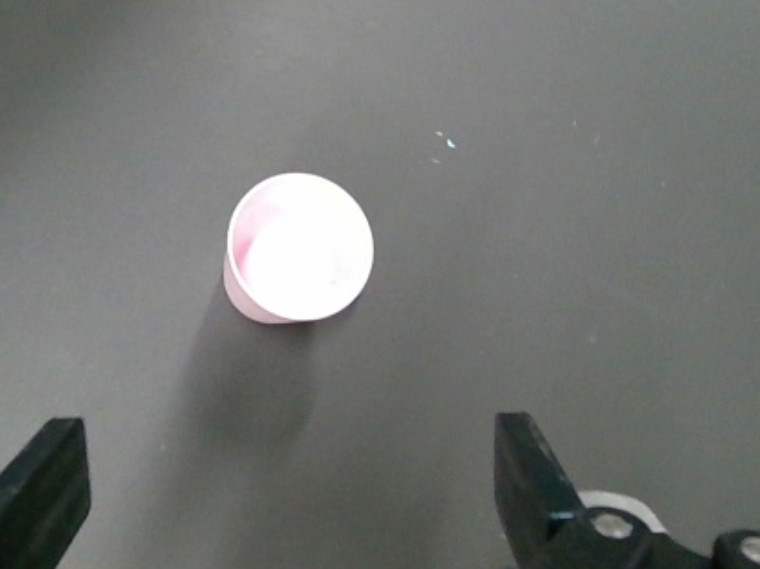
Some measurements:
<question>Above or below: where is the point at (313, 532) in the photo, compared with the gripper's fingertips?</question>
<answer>below</answer>
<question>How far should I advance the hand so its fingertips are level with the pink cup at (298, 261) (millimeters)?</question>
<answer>250 mm</answer>
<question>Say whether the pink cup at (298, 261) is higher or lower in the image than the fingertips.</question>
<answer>higher</answer>
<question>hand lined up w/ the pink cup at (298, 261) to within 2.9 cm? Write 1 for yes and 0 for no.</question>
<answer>1</answer>
